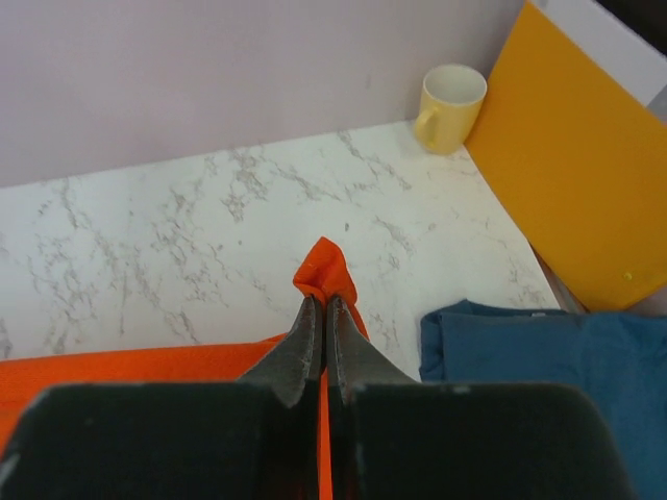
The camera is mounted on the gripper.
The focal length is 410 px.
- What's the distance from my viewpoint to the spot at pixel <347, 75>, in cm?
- 54.6 centimetres.
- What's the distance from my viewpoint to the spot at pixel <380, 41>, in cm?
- 51.2 centimetres.
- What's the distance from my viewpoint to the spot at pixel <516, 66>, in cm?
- 47.2 centimetres.
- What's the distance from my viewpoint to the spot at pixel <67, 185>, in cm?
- 59.8 centimetres.
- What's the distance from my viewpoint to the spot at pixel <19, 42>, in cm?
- 43.6 centimetres.
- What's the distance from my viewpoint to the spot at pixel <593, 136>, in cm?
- 40.3 centimetres.
